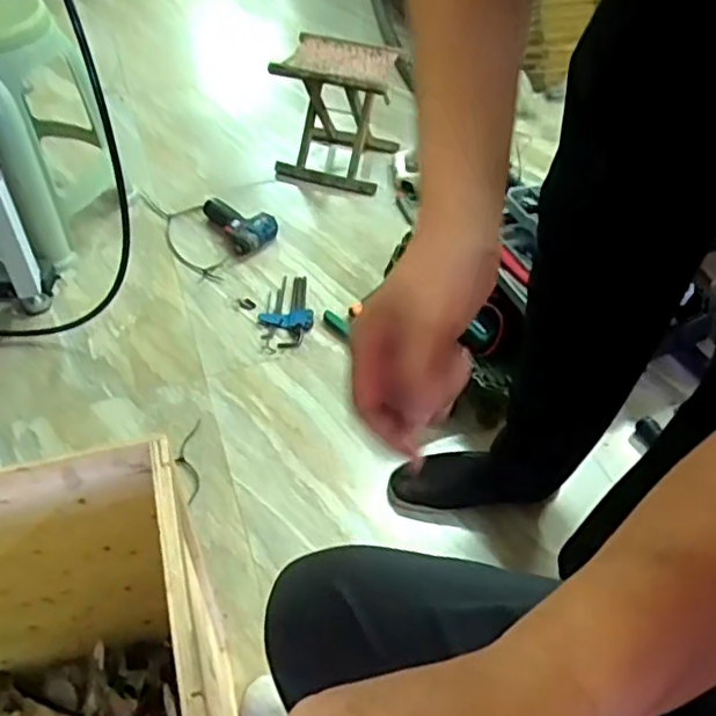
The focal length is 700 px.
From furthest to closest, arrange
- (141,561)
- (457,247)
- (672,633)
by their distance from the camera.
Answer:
1. (141,561)
2. (457,247)
3. (672,633)

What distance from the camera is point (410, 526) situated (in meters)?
1.111

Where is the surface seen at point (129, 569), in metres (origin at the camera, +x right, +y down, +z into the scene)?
(-0.256, 0.237, 0.778)

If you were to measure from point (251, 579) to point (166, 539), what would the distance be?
0.530 metres

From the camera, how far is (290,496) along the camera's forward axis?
1161 millimetres

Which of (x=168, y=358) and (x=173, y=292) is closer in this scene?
(x=168, y=358)

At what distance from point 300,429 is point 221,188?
34.66 inches

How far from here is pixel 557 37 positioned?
2.076 meters

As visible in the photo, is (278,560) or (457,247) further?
(278,560)

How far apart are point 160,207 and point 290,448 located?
34.48 inches

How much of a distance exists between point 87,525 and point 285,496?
0.487 m

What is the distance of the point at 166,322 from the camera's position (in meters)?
1.465

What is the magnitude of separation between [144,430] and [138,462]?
0.634m

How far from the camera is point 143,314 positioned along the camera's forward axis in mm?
1486

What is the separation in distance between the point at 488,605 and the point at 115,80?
2427mm

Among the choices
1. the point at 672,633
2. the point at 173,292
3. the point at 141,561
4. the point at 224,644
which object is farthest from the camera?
the point at 173,292

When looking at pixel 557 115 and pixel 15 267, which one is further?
pixel 557 115

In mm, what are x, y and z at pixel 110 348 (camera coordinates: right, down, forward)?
(-501, -20, 1410)

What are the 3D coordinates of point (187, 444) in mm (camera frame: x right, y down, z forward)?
(-299, 151, 1218)

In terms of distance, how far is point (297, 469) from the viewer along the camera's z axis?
3.919 ft

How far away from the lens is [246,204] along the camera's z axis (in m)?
1.794

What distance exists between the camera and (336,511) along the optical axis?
1142 millimetres

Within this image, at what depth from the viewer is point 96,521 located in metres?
0.698
